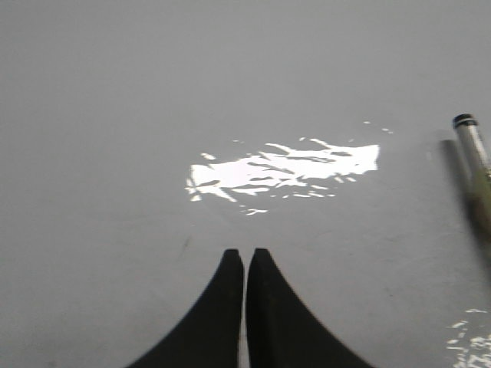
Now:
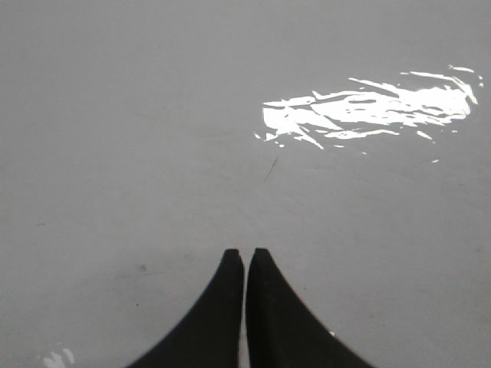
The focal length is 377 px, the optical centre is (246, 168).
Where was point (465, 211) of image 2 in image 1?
[353, 279]
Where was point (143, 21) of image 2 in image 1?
[54, 107]
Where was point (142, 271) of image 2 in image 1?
out of view
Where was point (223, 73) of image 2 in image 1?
[135, 157]
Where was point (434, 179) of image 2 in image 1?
[326, 250]
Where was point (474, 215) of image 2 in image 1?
[361, 282]
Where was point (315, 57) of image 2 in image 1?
[221, 142]
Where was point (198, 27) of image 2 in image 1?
[110, 113]
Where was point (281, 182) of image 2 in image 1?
[191, 261]
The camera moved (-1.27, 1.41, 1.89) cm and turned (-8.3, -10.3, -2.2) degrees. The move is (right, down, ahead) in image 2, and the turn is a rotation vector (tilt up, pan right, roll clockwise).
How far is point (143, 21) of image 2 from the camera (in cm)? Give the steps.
In image 1: (54, 107)
Lens distortion: small
With the camera's turn undone = (54, 107) rotated by (8.3, 10.3, 2.2) degrees = (131, 50)
Disparity in y = 50 - 21 = 29 px
Pixels from centre = 50 - 168 = -118 px
Depth = (focal length * move down - pixels from centre * move ahead) / disparity = (377 * 1.41 - (-118) * 1.89) / 29 = (531.57 - (-223.02)) / 29 = 754.59 / 29 = 26.0 cm
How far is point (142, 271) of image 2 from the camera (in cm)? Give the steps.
In image 1: out of view, so can't triangulate
Estimated depth ≈ 20.3 cm
